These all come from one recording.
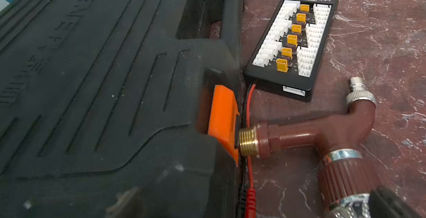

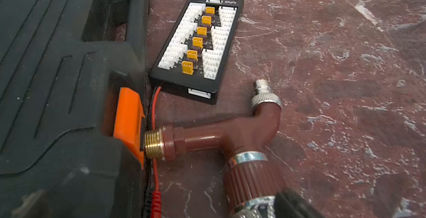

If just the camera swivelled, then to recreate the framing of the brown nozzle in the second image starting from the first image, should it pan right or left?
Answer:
right
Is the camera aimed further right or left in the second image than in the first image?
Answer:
right
